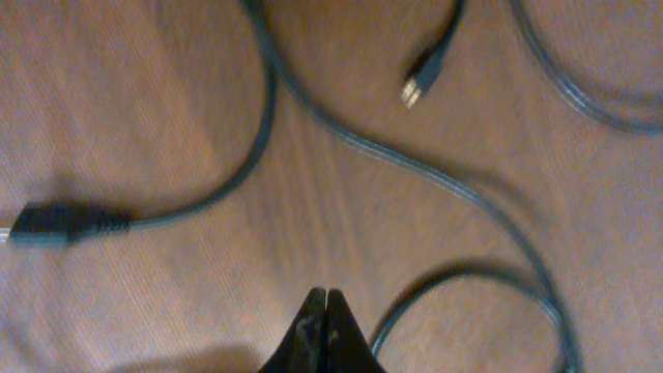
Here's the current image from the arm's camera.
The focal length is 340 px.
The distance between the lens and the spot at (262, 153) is 17.0 centimeters.
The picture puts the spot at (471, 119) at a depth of 18.3 centimeters.
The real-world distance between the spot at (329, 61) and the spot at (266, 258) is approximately 10.6 centimeters.
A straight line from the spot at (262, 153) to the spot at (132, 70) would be 7.1 centimeters long.
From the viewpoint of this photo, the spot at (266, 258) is 17.6 centimeters away.
